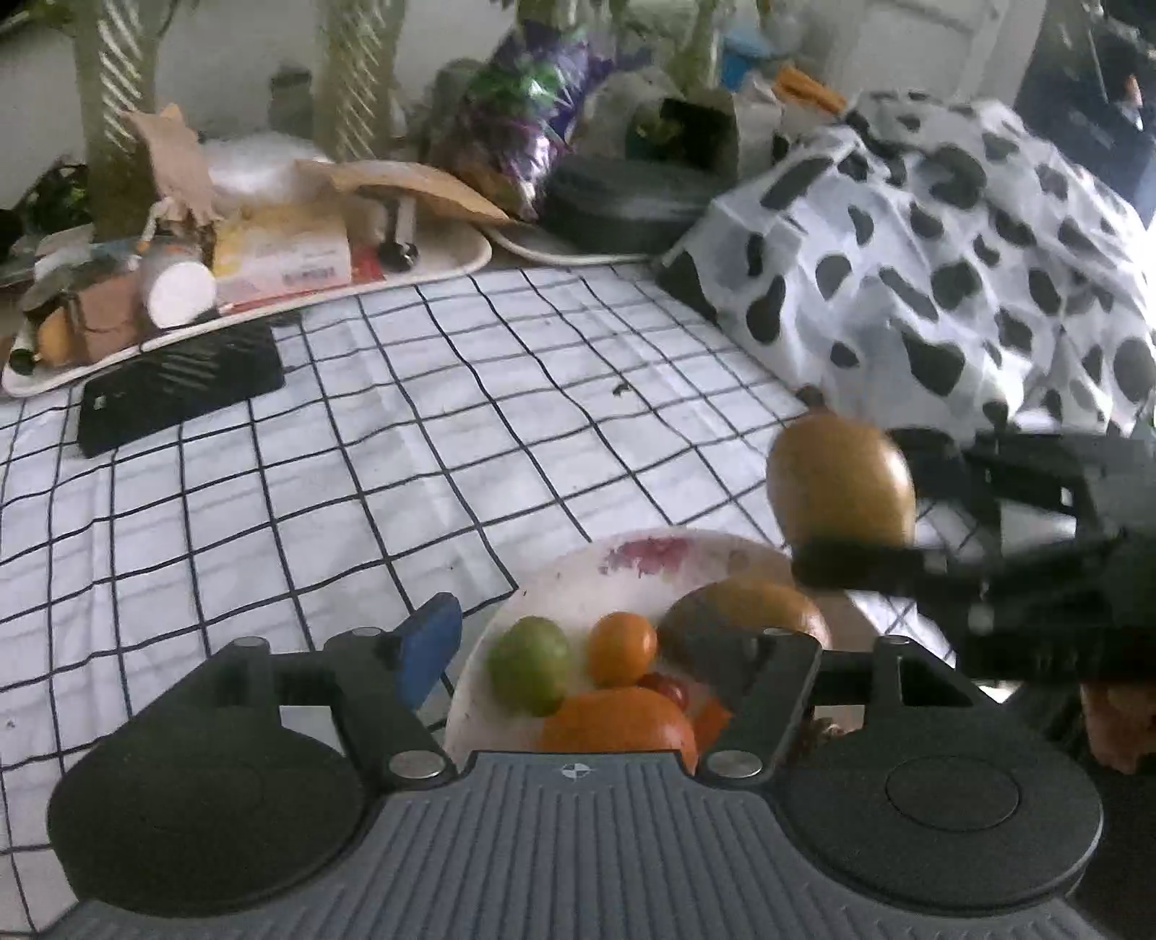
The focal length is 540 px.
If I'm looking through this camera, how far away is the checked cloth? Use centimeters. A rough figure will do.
Somewhere near 27 cm.

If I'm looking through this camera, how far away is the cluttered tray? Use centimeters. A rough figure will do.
Somewhere near 41 cm.

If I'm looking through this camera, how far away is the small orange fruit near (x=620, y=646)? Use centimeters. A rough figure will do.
Somewhere near 20 cm.

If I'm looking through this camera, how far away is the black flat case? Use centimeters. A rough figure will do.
Somewhere near 26 cm.

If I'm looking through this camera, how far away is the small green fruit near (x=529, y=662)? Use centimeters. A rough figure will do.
Somewhere near 18 cm.

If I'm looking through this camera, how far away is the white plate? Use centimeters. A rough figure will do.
Somewhere near 22 cm.

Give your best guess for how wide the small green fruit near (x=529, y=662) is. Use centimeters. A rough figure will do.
Roughly 3 cm.

